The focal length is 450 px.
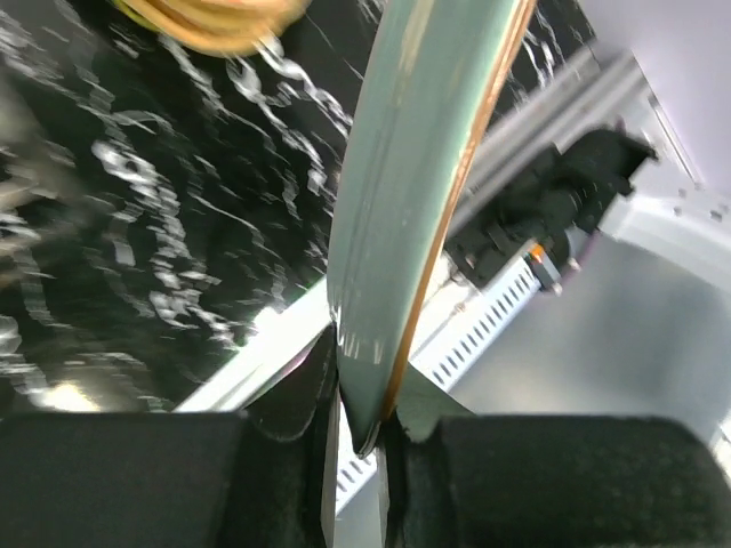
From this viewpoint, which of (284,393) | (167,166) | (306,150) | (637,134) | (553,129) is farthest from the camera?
(637,134)

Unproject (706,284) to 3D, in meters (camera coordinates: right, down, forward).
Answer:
(0.498, 0.010, 0.646)

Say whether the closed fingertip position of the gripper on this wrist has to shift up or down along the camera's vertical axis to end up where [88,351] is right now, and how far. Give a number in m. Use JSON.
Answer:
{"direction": "down", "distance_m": 0.038}

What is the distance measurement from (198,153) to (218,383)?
0.653ft

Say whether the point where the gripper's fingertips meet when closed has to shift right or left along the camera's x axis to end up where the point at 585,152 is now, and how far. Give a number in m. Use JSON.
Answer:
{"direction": "right", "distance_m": 0.191}

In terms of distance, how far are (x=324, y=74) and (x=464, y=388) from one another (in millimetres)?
352

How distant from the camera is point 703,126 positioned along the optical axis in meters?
0.599

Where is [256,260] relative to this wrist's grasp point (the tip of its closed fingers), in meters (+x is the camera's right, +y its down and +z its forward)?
(-0.097, -0.035, 0.250)

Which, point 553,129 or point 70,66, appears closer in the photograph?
point 70,66

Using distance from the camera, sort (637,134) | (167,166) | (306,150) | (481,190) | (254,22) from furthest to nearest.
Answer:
1. (637,134)
2. (481,190)
3. (306,150)
4. (167,166)
5. (254,22)

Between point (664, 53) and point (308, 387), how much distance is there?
70.7 centimetres

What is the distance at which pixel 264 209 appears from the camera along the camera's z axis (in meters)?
0.404

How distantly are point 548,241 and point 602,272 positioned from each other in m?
0.098

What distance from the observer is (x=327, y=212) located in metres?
0.426

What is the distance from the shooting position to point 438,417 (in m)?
0.073

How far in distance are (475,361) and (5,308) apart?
423 mm

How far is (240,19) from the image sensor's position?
13.44 inches

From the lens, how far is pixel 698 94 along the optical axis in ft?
1.904

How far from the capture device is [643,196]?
13.99 inches

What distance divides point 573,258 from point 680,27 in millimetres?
317

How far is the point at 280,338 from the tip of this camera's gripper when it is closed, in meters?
0.268

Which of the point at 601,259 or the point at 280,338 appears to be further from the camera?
the point at 601,259

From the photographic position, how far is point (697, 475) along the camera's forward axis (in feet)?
0.103

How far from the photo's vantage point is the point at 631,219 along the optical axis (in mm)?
367

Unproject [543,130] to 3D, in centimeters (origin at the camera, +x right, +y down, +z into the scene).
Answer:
(21.5, -18.0, 54.1)

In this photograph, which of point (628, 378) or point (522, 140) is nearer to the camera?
point (522, 140)

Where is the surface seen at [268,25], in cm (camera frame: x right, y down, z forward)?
(-8.0, -20.6, 36.0)
